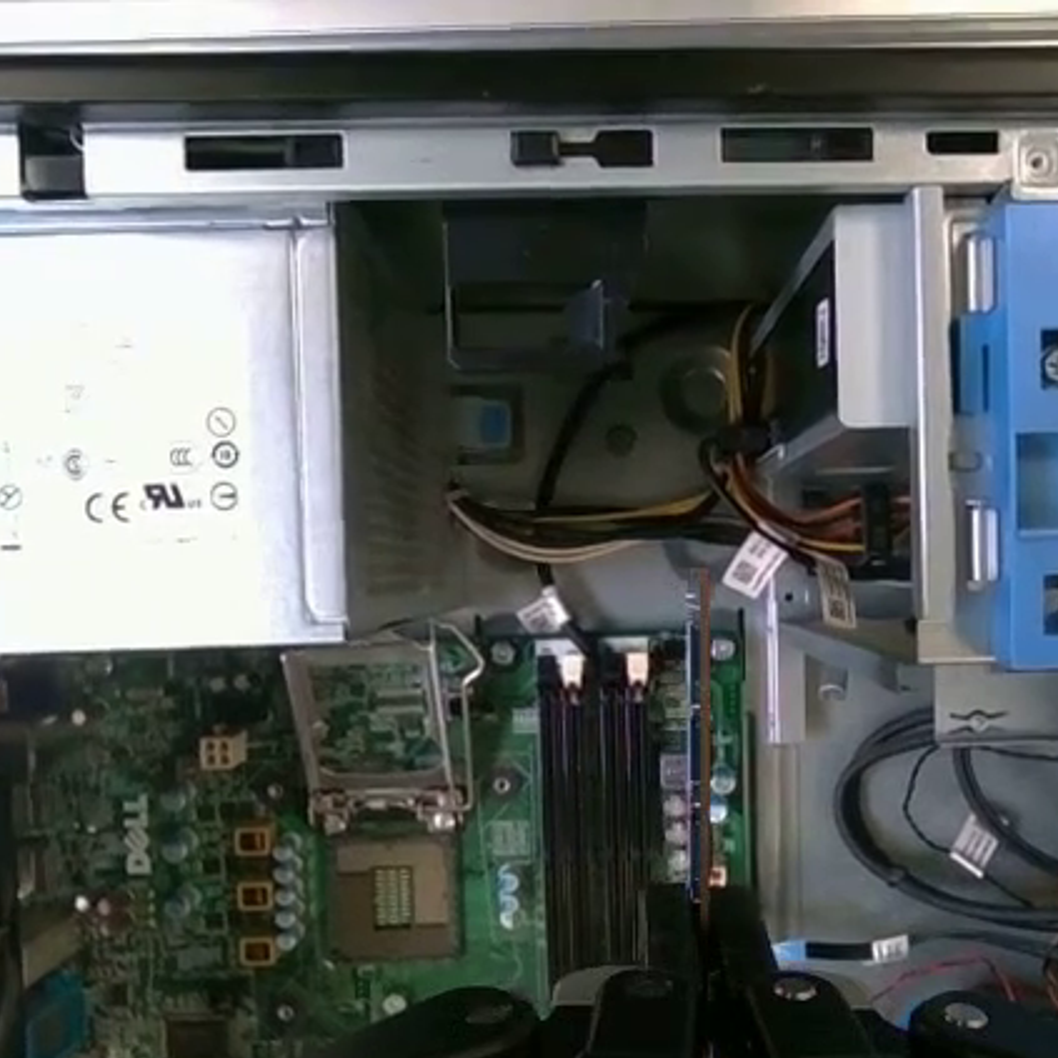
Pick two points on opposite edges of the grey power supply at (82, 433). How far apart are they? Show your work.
Physical size ~ 7.6 cm
Edges: (76, 233), (89, 648)
Apparent size = sqrt((89 - 76)**2 + (648 - 233)**2) = 415 px
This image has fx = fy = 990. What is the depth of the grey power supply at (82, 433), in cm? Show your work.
Depth = focal length * physical size / apparent size = 990 * 7.6 / 415 = 18.1 cm
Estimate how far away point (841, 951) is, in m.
0.339
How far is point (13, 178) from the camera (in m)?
0.168
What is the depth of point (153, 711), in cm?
32.4
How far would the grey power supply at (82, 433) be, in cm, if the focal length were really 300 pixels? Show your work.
Depth = focal length * physical size / apparent size = 300 * 7.6 / 415 = 5.5 cm
